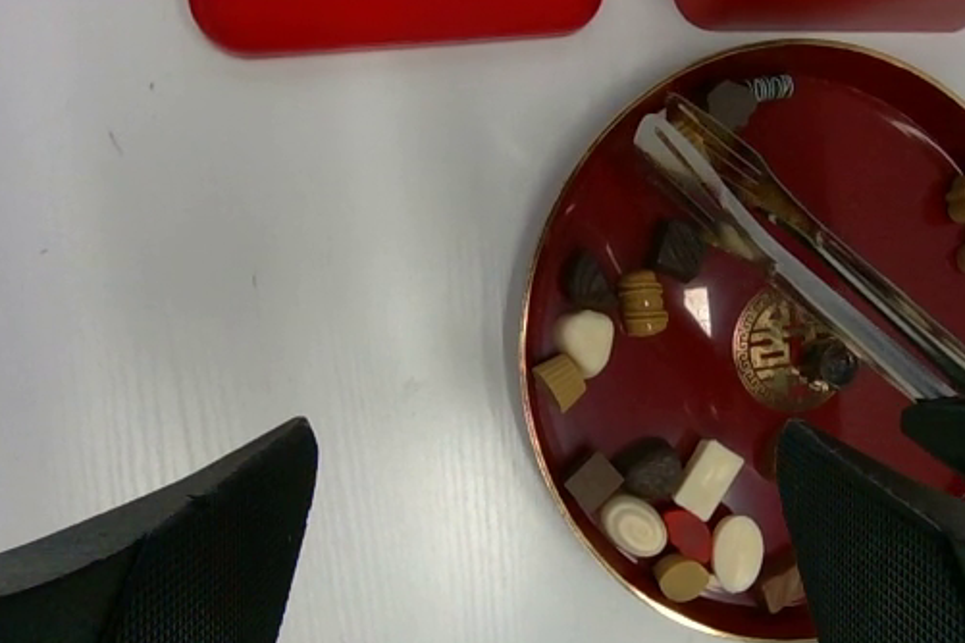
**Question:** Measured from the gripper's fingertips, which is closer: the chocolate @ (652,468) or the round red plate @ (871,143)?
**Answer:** chocolate

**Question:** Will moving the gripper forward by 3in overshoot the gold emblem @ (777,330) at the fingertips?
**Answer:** no

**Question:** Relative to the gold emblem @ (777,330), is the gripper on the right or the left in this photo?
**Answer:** left

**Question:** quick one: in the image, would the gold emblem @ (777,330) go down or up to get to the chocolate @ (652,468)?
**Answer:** down

